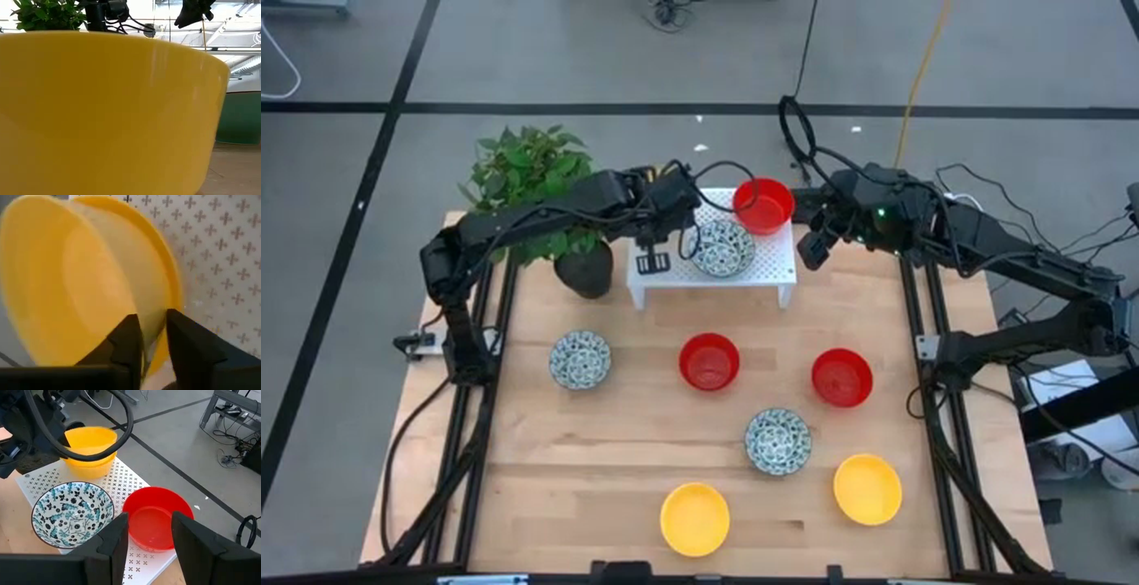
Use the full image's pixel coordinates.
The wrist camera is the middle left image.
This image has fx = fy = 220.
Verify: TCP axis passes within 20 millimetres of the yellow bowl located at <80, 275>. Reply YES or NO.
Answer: NO
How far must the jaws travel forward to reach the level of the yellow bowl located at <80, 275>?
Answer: 57 millimetres
